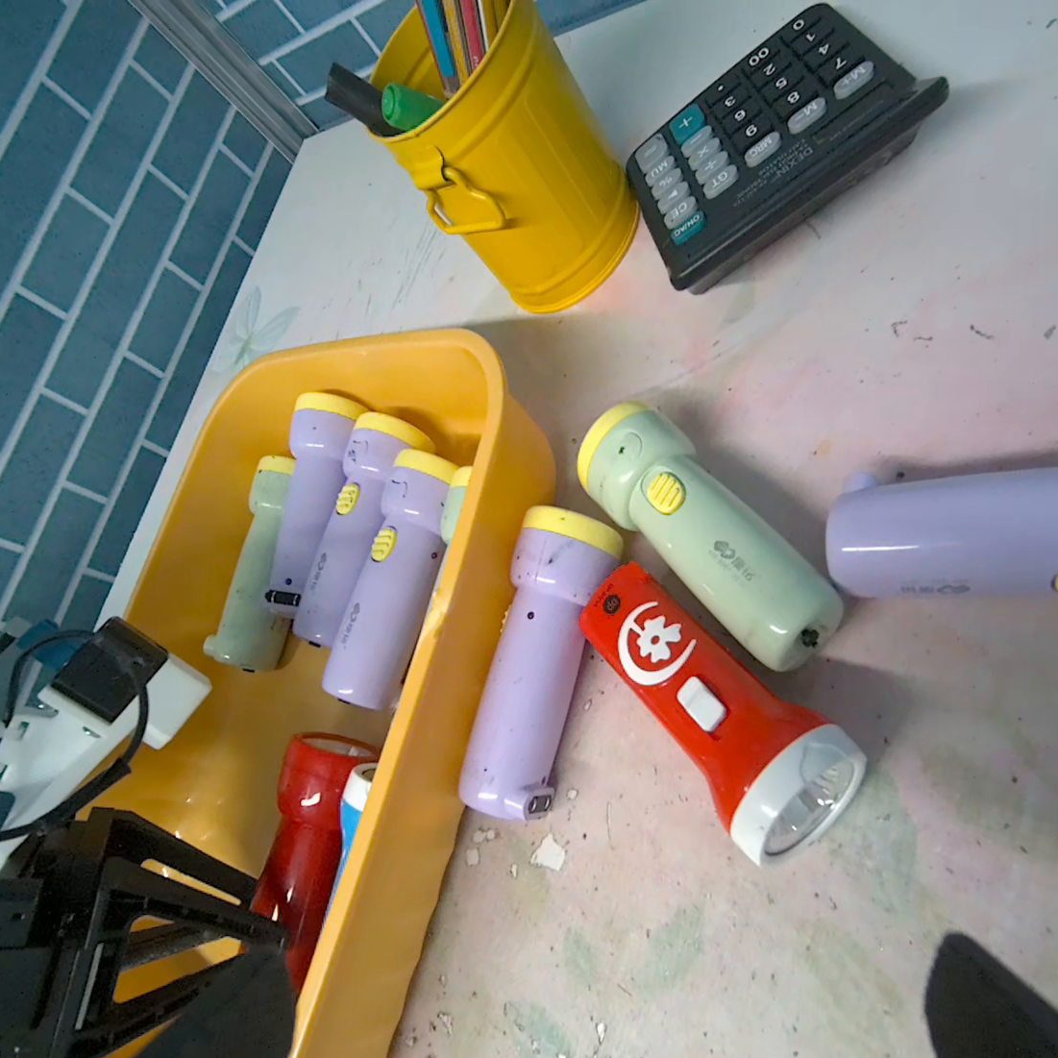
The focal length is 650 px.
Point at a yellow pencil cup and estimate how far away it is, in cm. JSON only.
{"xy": [509, 161], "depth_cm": 30.1}
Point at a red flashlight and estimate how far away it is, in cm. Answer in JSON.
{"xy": [778, 762], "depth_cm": 19.4}
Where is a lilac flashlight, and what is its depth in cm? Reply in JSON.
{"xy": [567, 554], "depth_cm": 26.8}
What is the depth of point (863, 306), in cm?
28.1
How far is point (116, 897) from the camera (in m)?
0.235
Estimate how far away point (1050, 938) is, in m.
0.188
